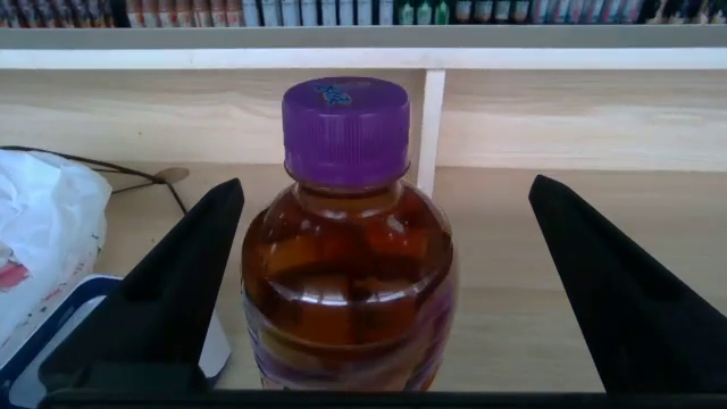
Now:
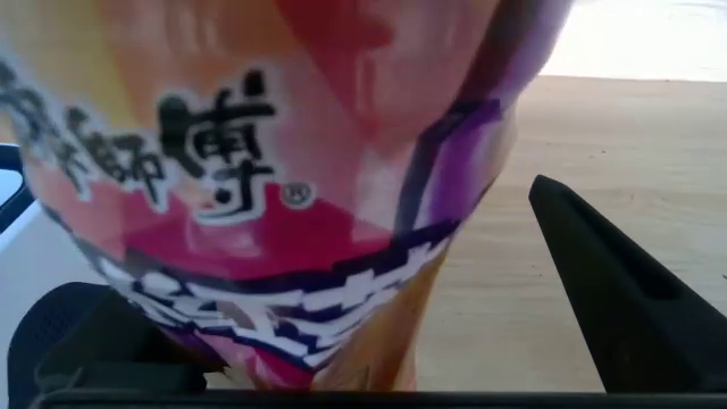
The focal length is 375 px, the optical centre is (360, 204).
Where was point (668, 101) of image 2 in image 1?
[655, 197]
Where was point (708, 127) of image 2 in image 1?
[689, 225]
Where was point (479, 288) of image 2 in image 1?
[477, 381]
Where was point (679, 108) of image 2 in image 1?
[665, 205]
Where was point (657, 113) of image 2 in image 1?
[643, 210]
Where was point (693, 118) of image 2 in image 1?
[676, 216]
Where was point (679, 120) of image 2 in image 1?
[663, 218]
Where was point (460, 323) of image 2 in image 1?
out of view
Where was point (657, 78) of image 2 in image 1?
[648, 172]
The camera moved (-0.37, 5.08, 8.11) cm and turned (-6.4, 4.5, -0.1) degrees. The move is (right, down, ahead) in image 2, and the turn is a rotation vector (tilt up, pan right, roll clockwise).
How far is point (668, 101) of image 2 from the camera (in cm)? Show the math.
In image 1: (655, 197)
Lens distortion: small
Without the rotation = (655, 197) rotated by (6.4, -4.5, 0.1) degrees = (612, 157)
Parallax in x = 612 - 668 = -56 px
Pixels from centre = 612 - 360 = 252 px
Depth = (focal length * move right - pixels from centre * move ahead) / parallax = (375 * (-0.37) - 252 * 8.11) / (-56) = (-138.75 - 2043.72) / (-56) = -2182.47 / (-56) = 39.0 cm
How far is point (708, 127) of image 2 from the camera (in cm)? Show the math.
In image 1: (689, 225)
Lens distortion: small
Without the rotation = (689, 225) rotated by (6.4, -4.5, 0.1) degrees = (640, 184)
Parallax in x = 640 - 708 = -68 px
Pixels from centre = 640 - 360 = 280 px
Depth = (focal length * move right - pixels from centre * move ahead) / parallax = (375 * (-0.37) - 280 * 8.11) / (-68) = (-138.75 - 2270.8) / (-68) = -2409.55 / (-68) = 35.4 cm
